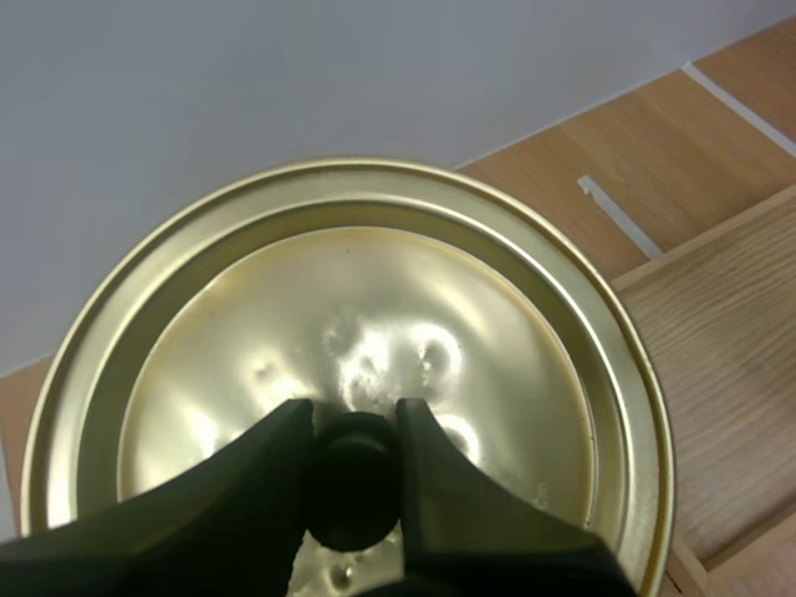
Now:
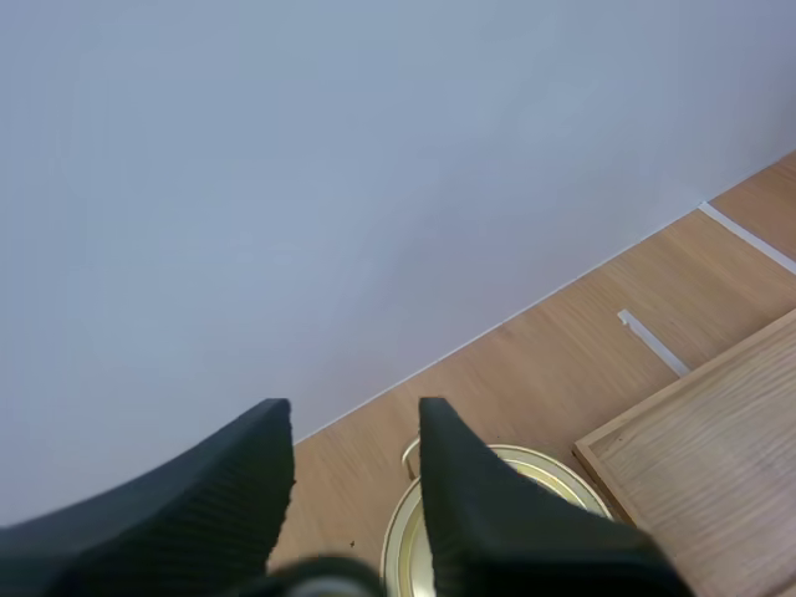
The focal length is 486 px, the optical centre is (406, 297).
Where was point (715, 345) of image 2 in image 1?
[695, 225]
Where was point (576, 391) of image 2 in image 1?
hidden
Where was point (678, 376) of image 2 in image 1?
[648, 258]
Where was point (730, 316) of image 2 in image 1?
[714, 193]
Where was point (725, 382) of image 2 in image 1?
[708, 267]
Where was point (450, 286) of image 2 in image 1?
[362, 87]
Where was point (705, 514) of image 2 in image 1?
[679, 426]
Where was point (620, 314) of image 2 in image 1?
[580, 181]
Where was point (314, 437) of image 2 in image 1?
hidden
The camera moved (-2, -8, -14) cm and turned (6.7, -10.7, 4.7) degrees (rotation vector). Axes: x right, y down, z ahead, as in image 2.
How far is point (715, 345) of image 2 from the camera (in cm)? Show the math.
Same point in image 1: (695, 225)
Lens distortion: small
Without the rotation = (695, 225) rotated by (-6.7, 10.7, -4.7) degrees = (823, 246)
Shift in x = 823 - 715 = 108 px
Pixels from centre = 823 - 406 = 417 px
Depth = (focal length × move right - pixels from centre × move ahead) / shift = (486 × (-2) - 417 × (-14)) / 108 = (-972 - (-5838)) / 108 = 4866 / 108 = 45.1 cm
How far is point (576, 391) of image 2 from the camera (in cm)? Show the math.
Same point in image 1: hidden, so can't triangulate
Depth ≈ 46.6 cm
